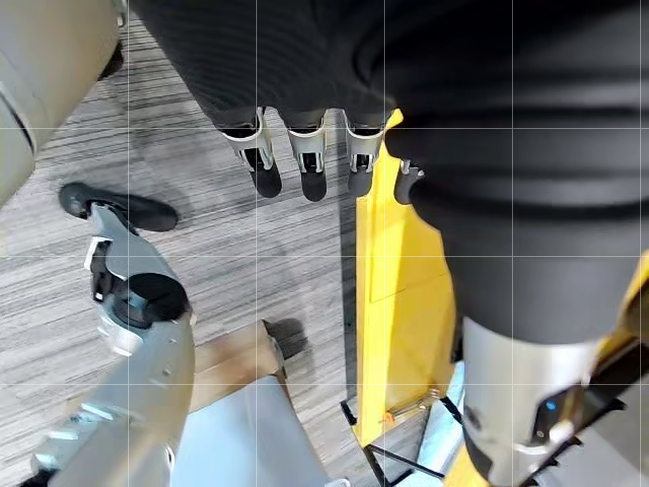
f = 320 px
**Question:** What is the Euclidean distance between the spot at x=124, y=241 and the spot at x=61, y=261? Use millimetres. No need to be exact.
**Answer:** approx. 266 mm

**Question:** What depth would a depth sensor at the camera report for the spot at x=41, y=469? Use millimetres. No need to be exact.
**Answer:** approx. 203 mm

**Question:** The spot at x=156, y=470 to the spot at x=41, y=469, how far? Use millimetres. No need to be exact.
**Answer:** approx. 70 mm

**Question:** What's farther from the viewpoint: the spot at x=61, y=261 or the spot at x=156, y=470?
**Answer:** the spot at x=61, y=261

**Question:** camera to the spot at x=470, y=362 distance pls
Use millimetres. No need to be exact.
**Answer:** approx. 76 mm

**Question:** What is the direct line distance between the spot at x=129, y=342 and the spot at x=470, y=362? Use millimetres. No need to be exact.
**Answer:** approx. 350 mm

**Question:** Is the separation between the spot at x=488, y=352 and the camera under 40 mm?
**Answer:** no

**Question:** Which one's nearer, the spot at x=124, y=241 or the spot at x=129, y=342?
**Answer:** the spot at x=129, y=342

